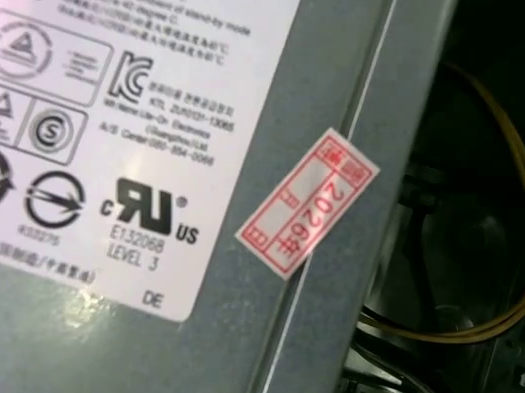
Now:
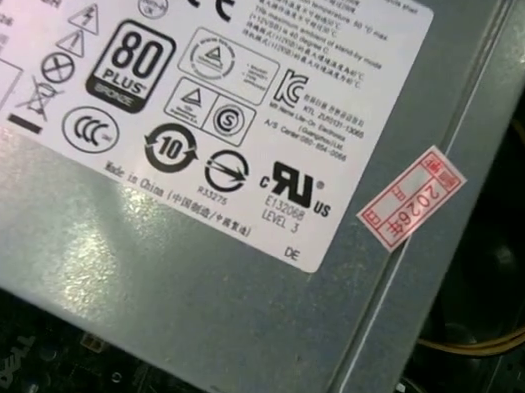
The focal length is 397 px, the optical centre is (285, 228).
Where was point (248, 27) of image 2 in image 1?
[65, 1]
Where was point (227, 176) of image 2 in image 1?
[56, 206]
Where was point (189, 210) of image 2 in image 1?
[9, 259]
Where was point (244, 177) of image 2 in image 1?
[79, 205]
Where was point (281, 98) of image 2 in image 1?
[119, 92]
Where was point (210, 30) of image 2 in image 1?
[14, 12]
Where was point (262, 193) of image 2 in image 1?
[105, 223]
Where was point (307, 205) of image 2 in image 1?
[167, 231]
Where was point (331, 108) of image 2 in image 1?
[187, 96]
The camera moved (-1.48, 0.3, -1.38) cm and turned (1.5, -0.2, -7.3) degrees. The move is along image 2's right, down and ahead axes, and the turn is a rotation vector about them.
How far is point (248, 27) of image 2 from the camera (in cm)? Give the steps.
Same point in image 1: (65, 1)
Lens distortion: small
Without the rotation = (65, 1) rotated by (-1.5, 0.2, 7.3) degrees = (100, -10)
Disparity in x = 100 − 248 = -148 px
Pixels from centre = 100 − 285 = -185 px
Depth = (focal length × move right − pixels from centre × move ahead) ÷ disparity = (397 × (-1.48) − (-185) × (-1.38)) ÷ (-148) = (-587.56 − 255.3) ÷ (-148) = -842.86 ÷ (-148) = 5.7 cm
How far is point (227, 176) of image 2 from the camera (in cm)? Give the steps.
Same point in image 1: (56, 206)
Lens distortion: small
Without the rotation = (56, 206) rotated by (-1.5, 0.2, 7.3) degrees = (62, 188)
Disparity in x = 62 − 227 = -165 px
Pixels from centre = 62 − 285 = -223 px
Depth = (focal length × move right − pixels from centre × move ahead) ÷ disparity = (397 × (-1.48) − (-223) × (-1.38)) ÷ (-165) = (-587.56 − 307.74) ÷ (-165) = -895.3 ÷ (-165) = 5.4 cm
